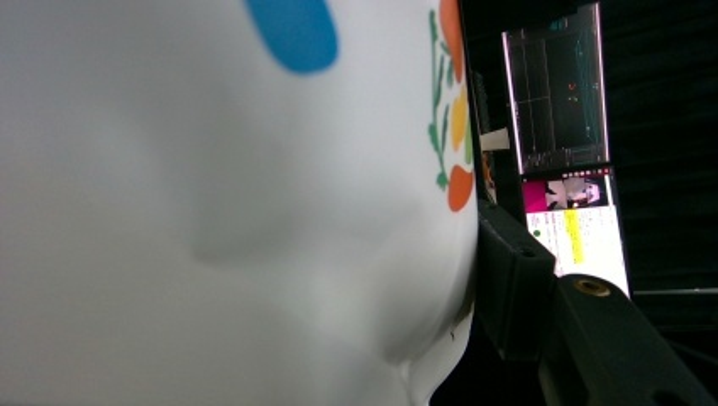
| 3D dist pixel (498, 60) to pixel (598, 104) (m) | 0.5 |
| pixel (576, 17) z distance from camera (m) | 1.5 |
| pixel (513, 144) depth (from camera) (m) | 1.8 |
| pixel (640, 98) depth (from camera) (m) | 1.6 |
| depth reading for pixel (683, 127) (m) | 1.6 |
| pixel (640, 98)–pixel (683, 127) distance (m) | 0.2 |
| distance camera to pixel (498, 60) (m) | 1.7 |
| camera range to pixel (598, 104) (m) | 1.6 |
